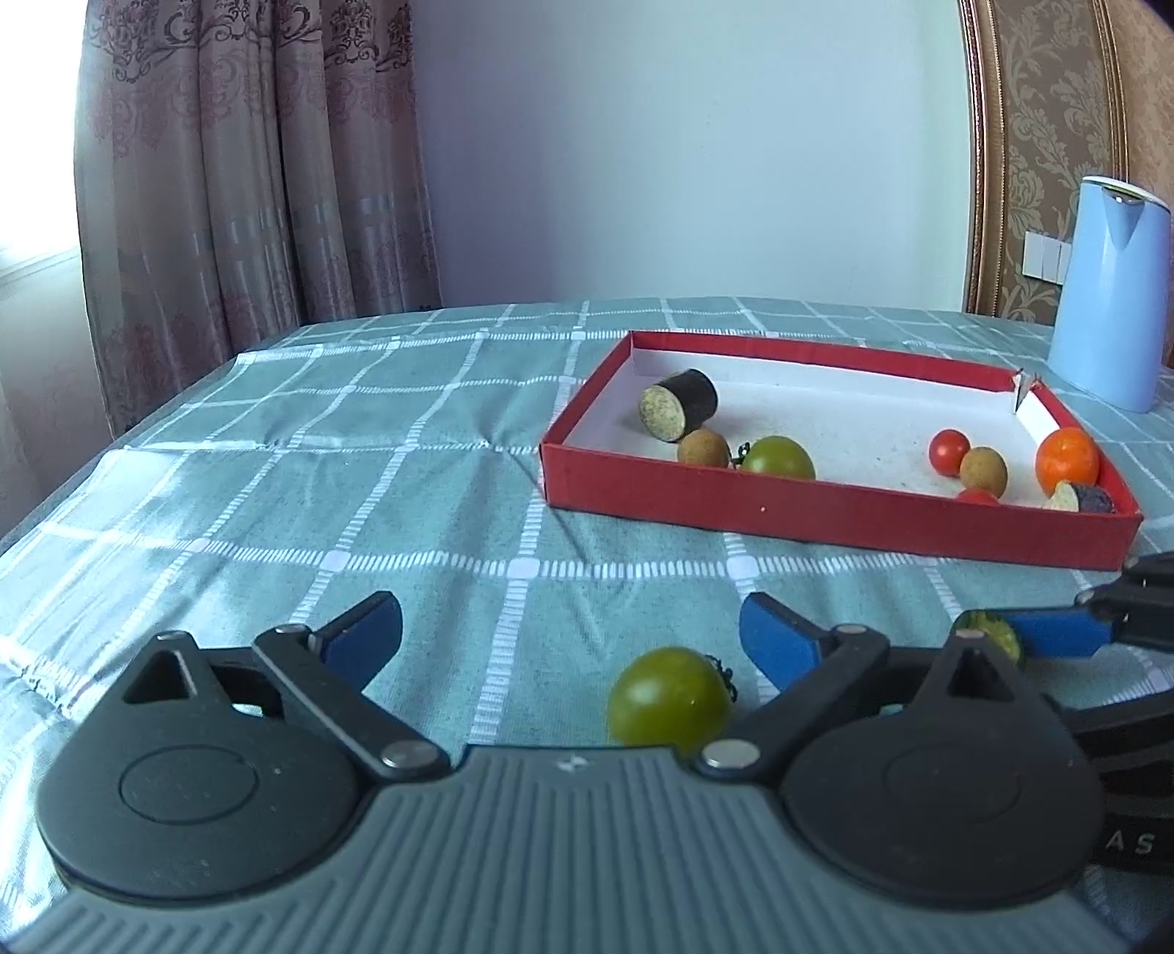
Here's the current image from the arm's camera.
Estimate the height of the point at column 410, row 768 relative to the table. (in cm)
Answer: 8.9
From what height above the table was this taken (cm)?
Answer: 14.9
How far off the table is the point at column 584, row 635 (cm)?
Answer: 0.0
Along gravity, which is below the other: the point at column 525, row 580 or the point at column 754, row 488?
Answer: point at column 525, row 580
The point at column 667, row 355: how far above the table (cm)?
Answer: 1.8
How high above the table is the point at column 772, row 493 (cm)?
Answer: 2.6
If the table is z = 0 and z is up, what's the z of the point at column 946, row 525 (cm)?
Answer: 2.1
